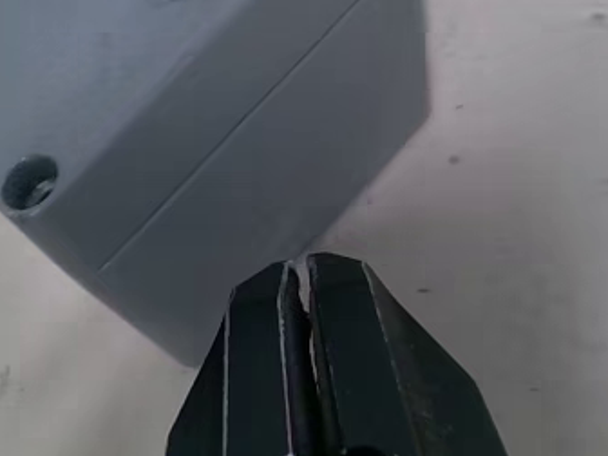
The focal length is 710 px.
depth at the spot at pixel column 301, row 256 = 12 cm
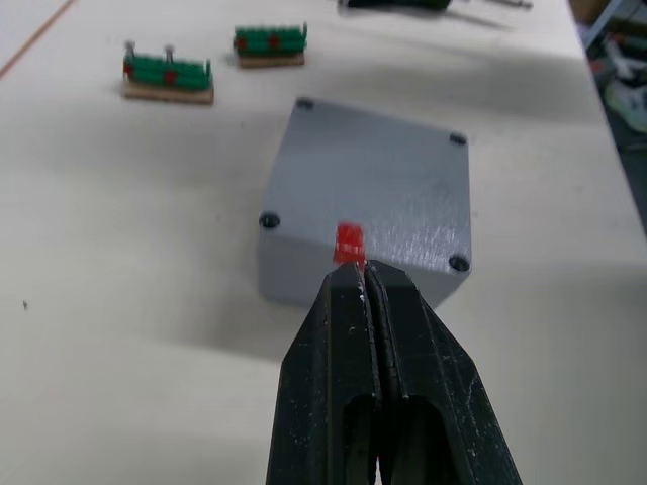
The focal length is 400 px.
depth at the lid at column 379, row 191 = 15 cm
